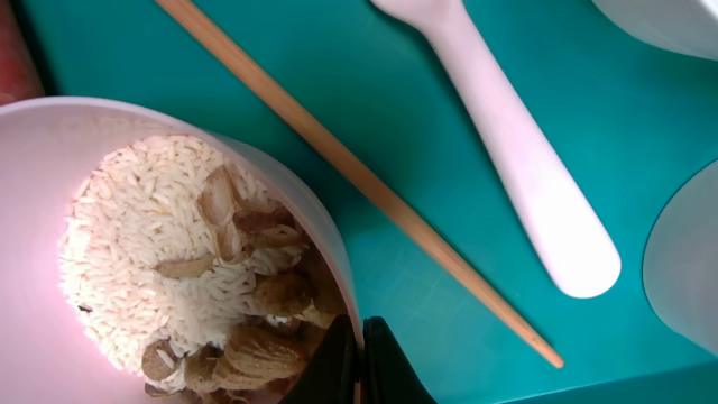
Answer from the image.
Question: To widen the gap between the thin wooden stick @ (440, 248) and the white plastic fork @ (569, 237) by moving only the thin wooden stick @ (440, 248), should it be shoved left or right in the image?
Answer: left

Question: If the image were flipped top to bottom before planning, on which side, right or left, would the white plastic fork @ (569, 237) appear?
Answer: right

